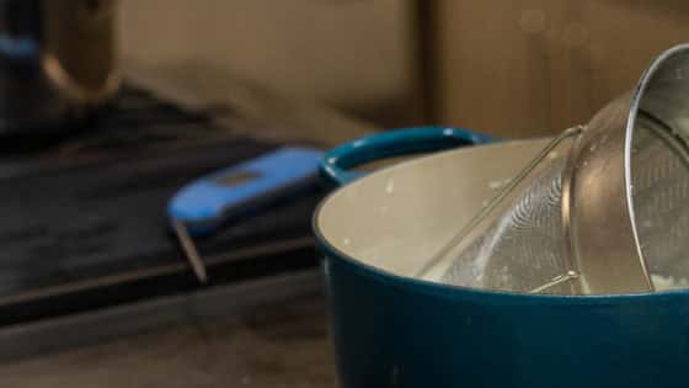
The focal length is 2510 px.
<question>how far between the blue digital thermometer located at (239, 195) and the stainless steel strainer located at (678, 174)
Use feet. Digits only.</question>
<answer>1.1</answer>
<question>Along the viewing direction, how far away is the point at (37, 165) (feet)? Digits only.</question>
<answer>5.0</answer>
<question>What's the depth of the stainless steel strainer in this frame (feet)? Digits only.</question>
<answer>3.9</answer>
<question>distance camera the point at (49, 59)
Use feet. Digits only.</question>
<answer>5.1</answer>
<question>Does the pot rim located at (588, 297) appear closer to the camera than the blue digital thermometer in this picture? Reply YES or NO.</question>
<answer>YES</answer>
